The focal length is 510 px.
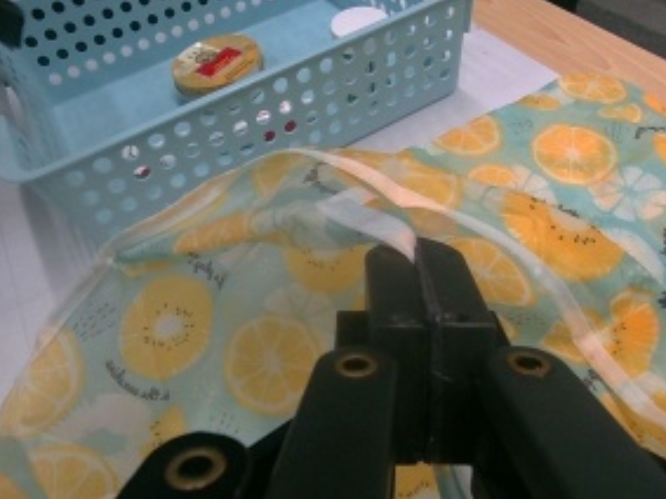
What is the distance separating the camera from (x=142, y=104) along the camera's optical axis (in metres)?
0.42

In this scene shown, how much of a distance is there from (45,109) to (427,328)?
42.7cm

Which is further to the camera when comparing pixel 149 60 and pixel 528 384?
pixel 149 60

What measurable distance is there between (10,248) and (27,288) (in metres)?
0.04

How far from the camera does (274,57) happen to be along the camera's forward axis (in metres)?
0.43

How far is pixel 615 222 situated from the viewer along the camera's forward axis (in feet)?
0.91

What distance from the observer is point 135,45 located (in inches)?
17.12

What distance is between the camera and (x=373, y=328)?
0.08 metres

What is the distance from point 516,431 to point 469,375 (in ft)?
0.06

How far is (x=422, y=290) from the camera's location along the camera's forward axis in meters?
0.09

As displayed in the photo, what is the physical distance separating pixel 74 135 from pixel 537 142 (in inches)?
13.46

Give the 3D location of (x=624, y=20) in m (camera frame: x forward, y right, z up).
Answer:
(1.514, 0.897, 0.706)

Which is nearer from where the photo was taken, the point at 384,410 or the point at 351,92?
the point at 384,410

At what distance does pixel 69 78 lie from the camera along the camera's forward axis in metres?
0.43

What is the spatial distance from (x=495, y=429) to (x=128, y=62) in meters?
0.46

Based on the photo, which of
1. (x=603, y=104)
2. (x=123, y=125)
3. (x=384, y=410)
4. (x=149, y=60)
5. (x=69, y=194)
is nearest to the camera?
(x=384, y=410)

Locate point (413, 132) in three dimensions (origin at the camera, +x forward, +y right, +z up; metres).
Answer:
(0.356, 0.056, 0.081)

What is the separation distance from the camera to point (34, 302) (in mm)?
313

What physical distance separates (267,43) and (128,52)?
11.5 cm

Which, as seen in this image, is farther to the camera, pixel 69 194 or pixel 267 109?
pixel 267 109

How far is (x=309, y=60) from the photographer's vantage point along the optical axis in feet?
0.94

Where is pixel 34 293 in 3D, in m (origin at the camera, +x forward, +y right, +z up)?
(0.317, -0.179, -0.026)

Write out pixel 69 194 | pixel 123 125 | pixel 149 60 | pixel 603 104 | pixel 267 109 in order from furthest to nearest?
1. pixel 149 60
2. pixel 123 125
3. pixel 603 104
4. pixel 267 109
5. pixel 69 194
